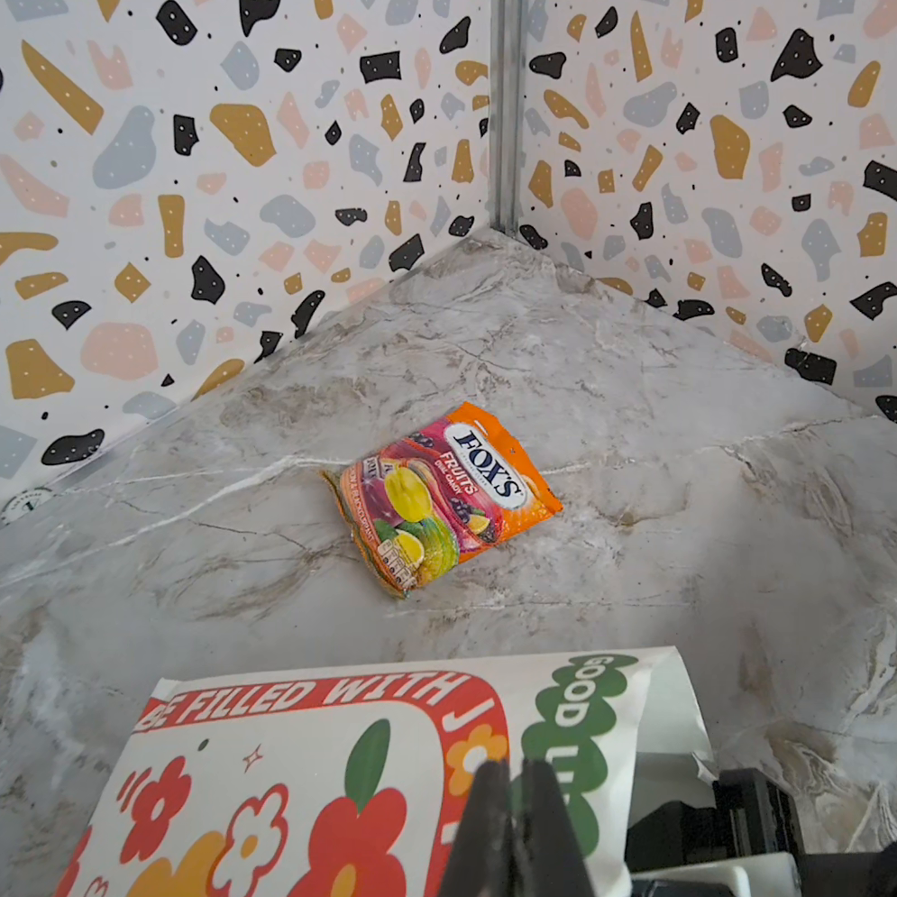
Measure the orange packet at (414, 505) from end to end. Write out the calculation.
Real size ≈ 15.6 cm
Edge pixels: (354, 539), (521, 447)
Apparent size = √((521 - 354)² + (539 - 447)²) = 191 px
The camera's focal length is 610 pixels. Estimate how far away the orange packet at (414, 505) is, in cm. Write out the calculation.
Depth = focal length × real size / apparent size = 610 × 15.6 / 191 = 49.8 cm
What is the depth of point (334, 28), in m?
0.544
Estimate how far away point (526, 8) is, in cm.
67.9
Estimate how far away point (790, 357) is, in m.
0.710
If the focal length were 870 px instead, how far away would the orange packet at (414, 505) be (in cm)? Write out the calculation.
Depth = focal length × real size / apparent size = 870 × 15.6 / 191 = 71.1 cm
